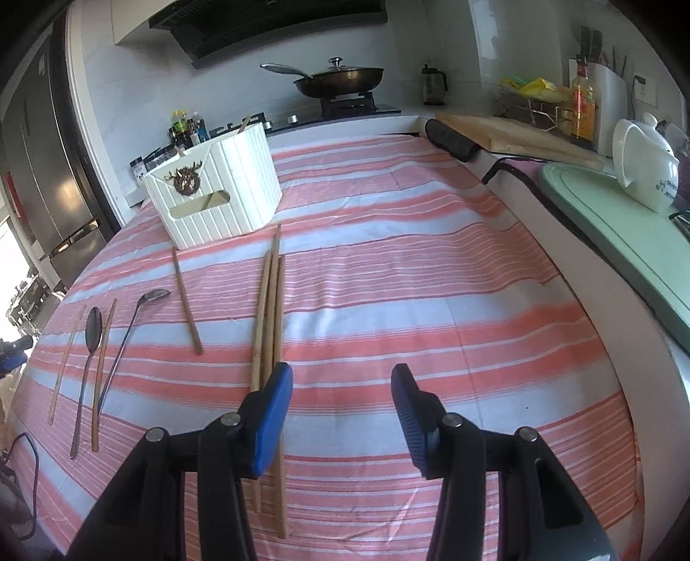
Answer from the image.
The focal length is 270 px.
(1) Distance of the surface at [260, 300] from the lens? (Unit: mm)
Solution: ~217mm.
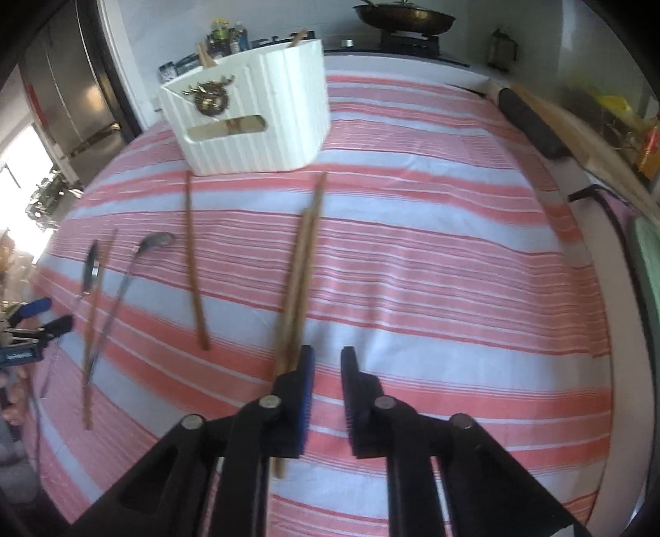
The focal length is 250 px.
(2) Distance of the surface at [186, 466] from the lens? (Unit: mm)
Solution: ~47mm.
